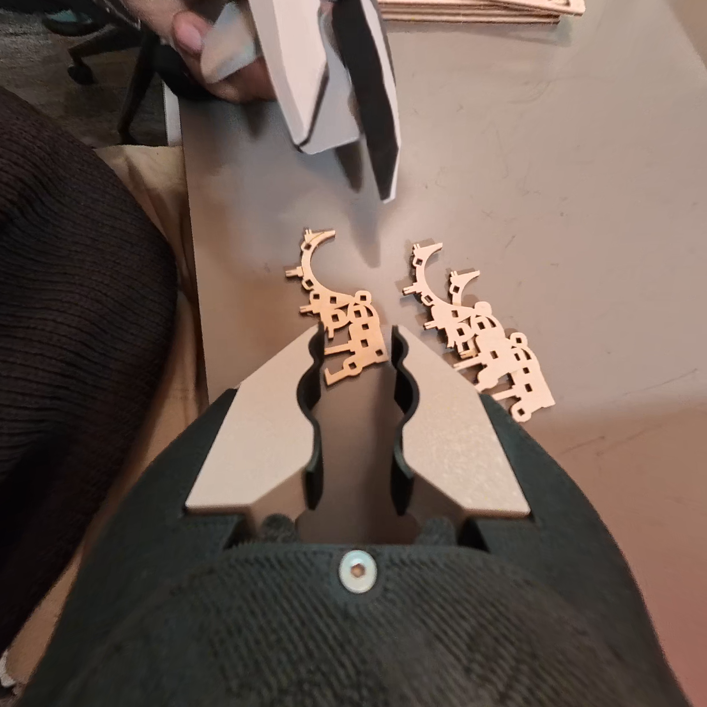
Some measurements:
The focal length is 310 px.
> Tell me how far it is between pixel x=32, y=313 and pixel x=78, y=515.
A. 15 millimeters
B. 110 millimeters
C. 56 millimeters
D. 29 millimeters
B.
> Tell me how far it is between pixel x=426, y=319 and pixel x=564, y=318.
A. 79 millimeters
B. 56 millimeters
A.
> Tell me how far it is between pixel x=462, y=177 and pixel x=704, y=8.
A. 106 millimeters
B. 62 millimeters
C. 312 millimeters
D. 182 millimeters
C.
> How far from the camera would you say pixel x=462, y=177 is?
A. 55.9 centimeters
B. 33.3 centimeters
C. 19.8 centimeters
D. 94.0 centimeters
C.
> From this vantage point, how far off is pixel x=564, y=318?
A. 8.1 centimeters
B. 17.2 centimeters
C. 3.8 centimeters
B.
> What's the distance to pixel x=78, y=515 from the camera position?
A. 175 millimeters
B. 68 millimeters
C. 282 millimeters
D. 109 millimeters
A.
